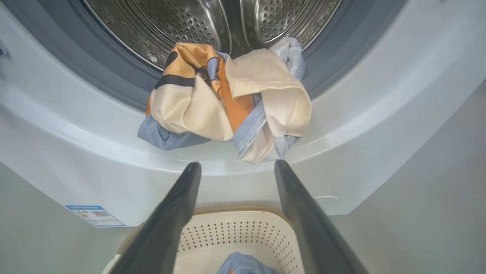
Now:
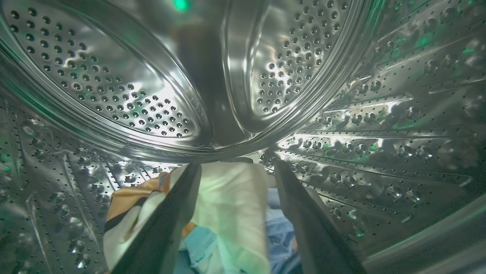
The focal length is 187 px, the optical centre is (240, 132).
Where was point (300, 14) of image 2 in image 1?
out of view
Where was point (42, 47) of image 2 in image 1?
out of view
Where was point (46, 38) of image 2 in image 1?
out of view
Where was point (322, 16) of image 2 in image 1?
out of view
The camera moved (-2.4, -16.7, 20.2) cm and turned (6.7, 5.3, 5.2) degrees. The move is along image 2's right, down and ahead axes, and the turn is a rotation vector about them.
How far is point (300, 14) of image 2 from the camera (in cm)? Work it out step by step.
Match in image 1: out of view, so can't triangulate
Estimated depth ≈ 22.3 cm
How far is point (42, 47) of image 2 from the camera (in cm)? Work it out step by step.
Match in image 1: out of view, so can't triangulate
Estimated depth ≈ 20.0 cm
